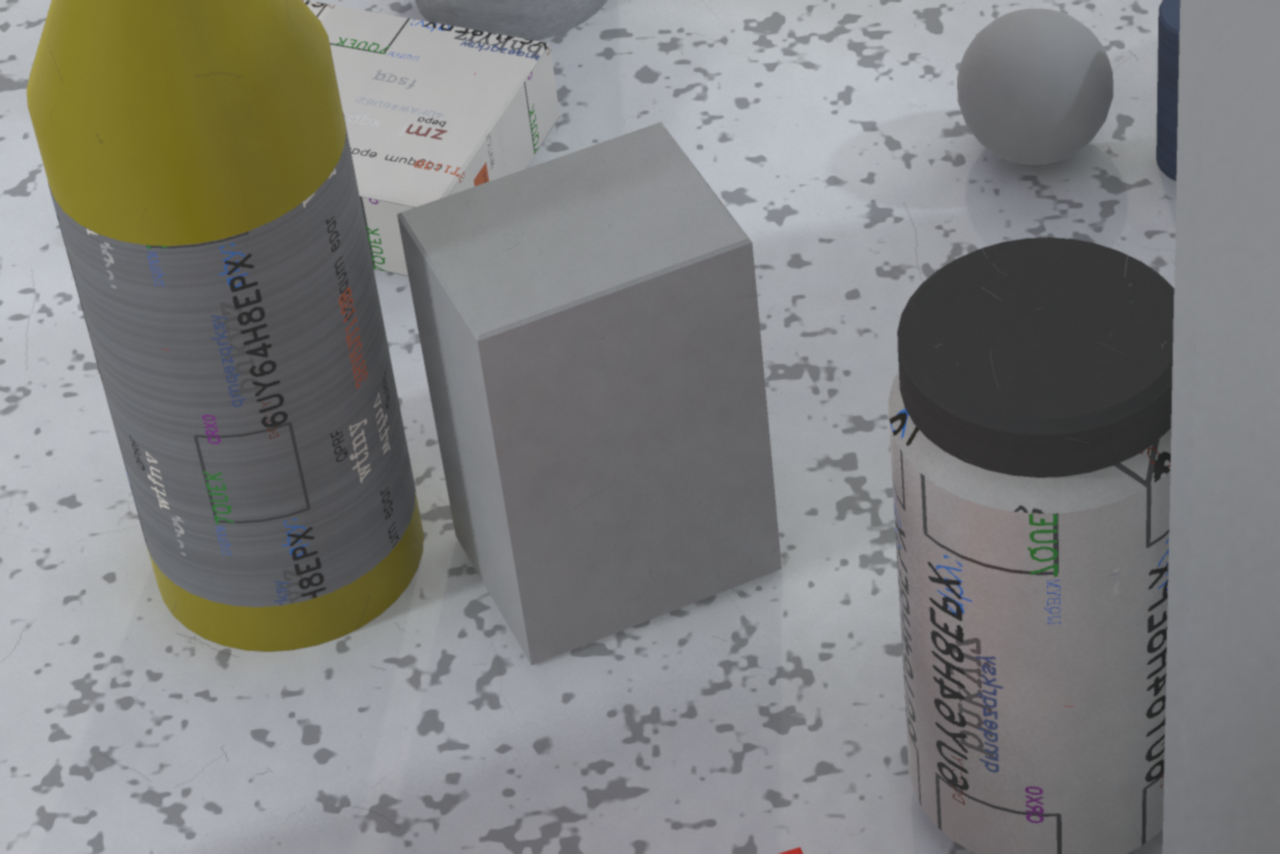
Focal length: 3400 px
The z-distance from the camera to the jar at (x=1035, y=545) is 63.7 centimetres.
Measured point to point, the box at (x=596, y=388) and the jar at (x=1035, y=545) are 12.1 centimetres apart.
The image puts the box at (x=596, y=388) at a depth of 72.0 centimetres.
The distance from the camera to the point at (x=620, y=275) comes out to 70.7 centimetres.
